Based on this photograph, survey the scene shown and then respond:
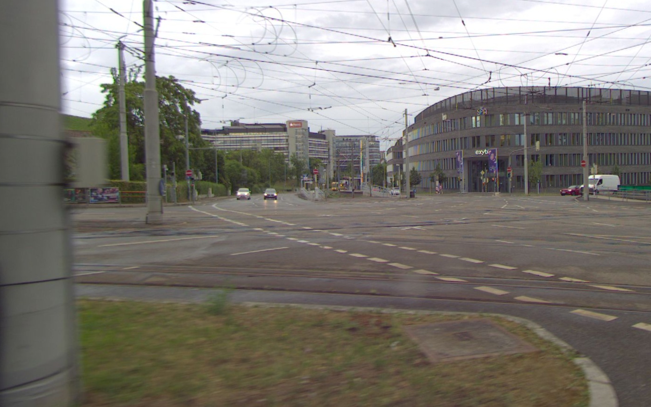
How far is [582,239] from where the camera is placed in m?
11.6

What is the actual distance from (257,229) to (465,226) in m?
6.54

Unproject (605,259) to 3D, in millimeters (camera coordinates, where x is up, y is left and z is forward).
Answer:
(-1053, -5402, 8453)

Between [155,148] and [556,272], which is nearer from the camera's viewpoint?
[556,272]

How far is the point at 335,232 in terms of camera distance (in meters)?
13.3

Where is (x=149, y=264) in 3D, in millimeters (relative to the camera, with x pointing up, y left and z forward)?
(-1005, 2998, 8363)

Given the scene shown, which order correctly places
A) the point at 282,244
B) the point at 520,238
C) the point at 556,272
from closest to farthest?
the point at 556,272 < the point at 282,244 < the point at 520,238

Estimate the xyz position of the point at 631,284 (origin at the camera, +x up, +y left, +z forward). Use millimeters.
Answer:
(-1161, -4521, 6454)

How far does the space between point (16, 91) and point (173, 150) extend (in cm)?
6631

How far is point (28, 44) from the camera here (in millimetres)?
2629

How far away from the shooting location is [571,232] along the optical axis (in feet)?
42.1

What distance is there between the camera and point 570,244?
10.7 meters

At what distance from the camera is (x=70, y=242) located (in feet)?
9.80

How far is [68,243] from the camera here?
9.55 feet

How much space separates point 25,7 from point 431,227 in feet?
41.9

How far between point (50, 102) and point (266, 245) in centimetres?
778

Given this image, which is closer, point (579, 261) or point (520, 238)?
point (579, 261)

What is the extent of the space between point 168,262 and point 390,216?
1163 centimetres

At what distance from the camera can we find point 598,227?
14.1 metres

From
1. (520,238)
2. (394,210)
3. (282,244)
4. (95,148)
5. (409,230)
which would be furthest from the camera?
(394,210)

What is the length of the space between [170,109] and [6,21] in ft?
198

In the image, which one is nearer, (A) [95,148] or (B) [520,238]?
(A) [95,148]

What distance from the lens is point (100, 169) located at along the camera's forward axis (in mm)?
2826
